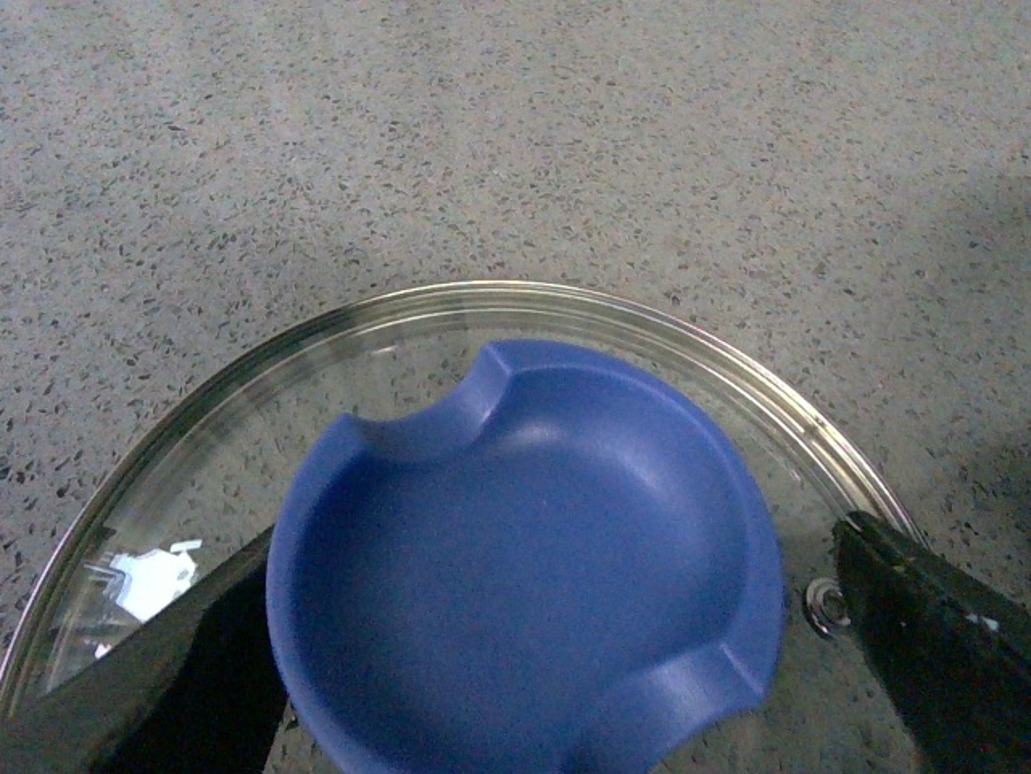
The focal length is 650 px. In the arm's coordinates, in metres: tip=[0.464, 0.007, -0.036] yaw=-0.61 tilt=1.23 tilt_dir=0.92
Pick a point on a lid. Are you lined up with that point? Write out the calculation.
Lid: at (205, 479)
Going straight down, the gripper lands at: (569, 531)
Gap right in the picture ≈ -0.069 m
Gap up in the picture ≈ 0.022 m
Picture right, in the arm's axes = (cos(yaw), sin(yaw)) = (cos(-0.61), sin(-0.61)) = (0.820, -0.573)
Picture up, in the arm's axes = (-sin(yaw), cos(yaw)) = (0.573, 0.820)
Move = gap right * picture right + gap up * picture up = -0.069 * (0.820, -0.573) + 0.022 * (0.573, 0.820) = (-0.044, 0.058) m
Target = tip + move = (0.464, 0.007) + (-0.044, 0.058) = (0.420, 0.065) m
Distance to move = sqrt((-0.044)^2 + 0.058^2) = 0.073 m
Lined up (within 0.02 m)? 0.073 >= 0.02, so no
